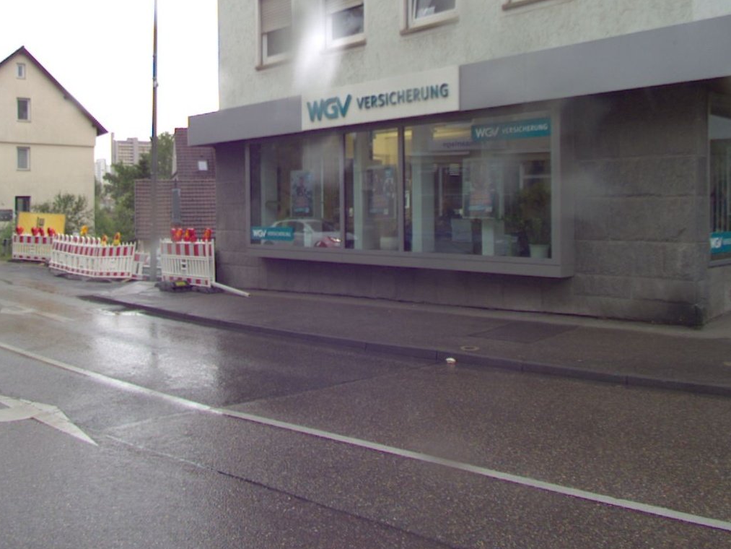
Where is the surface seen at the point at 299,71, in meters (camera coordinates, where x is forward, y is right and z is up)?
(13.89, -1.27, 3.87)

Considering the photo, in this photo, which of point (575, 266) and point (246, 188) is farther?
point (246, 188)

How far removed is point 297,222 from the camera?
680 inches

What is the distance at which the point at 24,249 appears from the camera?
1021 inches

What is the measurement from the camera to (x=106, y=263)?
19.8 meters

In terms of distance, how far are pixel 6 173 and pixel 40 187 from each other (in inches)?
85.7

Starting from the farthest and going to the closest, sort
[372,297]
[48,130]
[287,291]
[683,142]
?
[48,130]
[287,291]
[372,297]
[683,142]

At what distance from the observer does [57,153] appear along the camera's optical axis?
41.1m

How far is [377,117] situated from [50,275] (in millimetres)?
15634

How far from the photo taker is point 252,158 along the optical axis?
47.5 feet

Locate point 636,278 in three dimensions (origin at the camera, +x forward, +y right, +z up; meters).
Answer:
(10.16, 3.42, -0.01)

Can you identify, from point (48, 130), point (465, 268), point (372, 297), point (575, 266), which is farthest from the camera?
point (48, 130)

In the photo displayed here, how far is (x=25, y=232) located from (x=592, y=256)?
2421cm

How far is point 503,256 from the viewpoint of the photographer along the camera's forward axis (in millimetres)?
10902

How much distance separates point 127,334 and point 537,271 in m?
12.2

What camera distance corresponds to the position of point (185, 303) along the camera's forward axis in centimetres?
1343

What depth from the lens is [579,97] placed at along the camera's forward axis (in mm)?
10240

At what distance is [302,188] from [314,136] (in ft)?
3.62

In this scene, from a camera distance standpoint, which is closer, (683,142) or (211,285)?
(683,142)

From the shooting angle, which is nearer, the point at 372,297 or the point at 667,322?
the point at 667,322

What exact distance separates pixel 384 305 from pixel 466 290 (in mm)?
1493

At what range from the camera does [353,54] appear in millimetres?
12934

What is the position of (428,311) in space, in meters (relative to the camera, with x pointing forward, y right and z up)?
(11.62, 0.92, -0.55)
